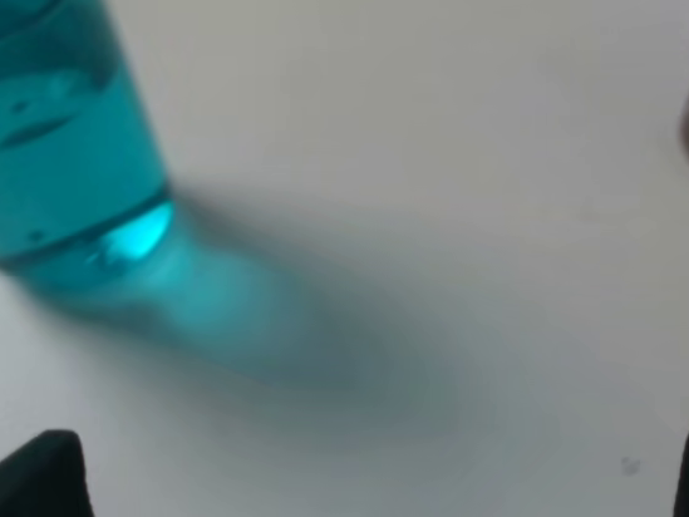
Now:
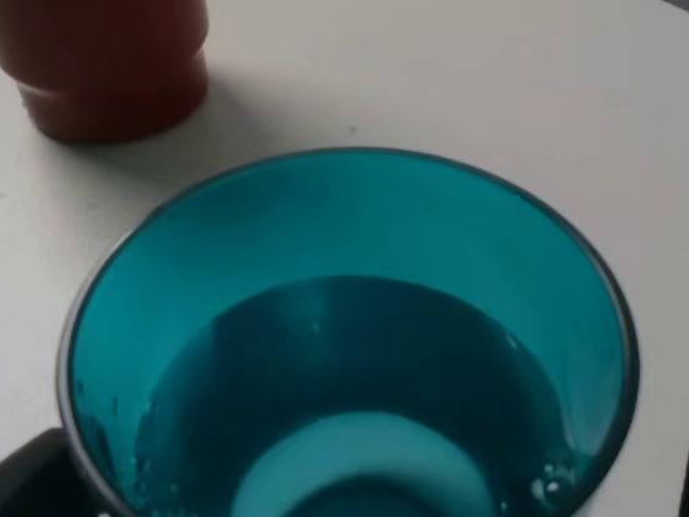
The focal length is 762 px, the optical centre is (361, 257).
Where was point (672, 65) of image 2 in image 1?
out of view
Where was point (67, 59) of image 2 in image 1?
out of view
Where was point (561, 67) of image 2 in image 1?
out of view
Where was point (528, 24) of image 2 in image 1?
out of view
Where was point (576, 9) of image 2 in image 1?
out of view
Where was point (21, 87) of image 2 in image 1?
out of view
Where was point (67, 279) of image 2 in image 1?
out of view
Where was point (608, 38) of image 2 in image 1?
out of view
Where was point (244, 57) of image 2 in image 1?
out of view
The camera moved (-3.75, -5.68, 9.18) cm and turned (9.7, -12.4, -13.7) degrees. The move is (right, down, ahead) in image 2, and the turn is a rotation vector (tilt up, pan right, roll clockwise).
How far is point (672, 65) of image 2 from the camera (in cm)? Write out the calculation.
Match in image 1: out of view, so can't triangulate
Depth: about 31.8 cm
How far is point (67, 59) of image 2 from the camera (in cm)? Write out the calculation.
Match in image 1: out of view, so can't triangulate
Depth: about 26.3 cm
